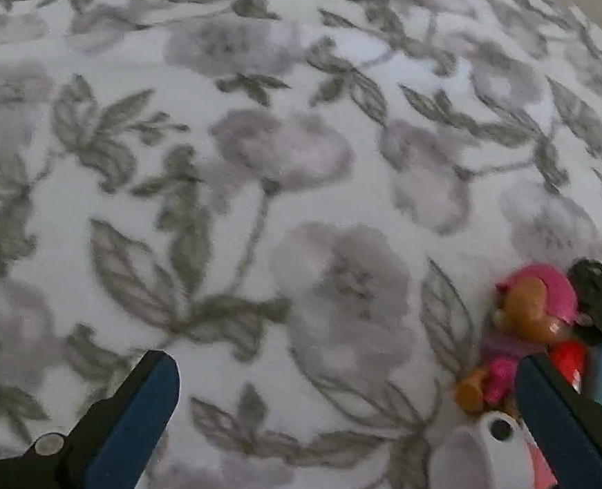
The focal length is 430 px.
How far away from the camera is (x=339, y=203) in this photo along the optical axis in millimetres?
198

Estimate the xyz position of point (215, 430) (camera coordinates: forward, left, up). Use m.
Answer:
(0.157, 0.035, -0.074)

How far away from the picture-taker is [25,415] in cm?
14.4

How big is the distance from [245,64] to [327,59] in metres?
0.047

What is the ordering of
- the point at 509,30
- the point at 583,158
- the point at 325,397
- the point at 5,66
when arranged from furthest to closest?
the point at 509,30 → the point at 583,158 → the point at 5,66 → the point at 325,397

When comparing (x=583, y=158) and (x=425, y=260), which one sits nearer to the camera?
(x=425, y=260)

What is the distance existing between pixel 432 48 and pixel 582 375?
0.199 metres

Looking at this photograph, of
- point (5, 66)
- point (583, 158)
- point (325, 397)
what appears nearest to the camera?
point (325, 397)

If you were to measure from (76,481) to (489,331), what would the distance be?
0.600ft

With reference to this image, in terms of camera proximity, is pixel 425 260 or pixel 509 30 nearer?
pixel 425 260

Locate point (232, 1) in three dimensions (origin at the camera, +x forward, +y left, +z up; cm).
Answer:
(23.4, 4.6, 15.2)

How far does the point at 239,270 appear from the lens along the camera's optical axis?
18.0 centimetres

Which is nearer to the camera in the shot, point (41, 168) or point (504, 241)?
point (41, 168)

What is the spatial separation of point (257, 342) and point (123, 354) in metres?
0.057

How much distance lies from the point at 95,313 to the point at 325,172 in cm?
12.4

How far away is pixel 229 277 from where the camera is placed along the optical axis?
17.8 cm

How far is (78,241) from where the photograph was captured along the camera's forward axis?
172 millimetres

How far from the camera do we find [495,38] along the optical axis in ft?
0.852

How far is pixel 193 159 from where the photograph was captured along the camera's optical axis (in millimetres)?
194

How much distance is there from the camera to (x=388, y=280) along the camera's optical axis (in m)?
0.189

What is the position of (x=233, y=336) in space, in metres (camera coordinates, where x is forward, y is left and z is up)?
(0.171, 0.028, -0.038)

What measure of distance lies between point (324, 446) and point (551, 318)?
11.2 centimetres

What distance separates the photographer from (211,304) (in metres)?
0.174
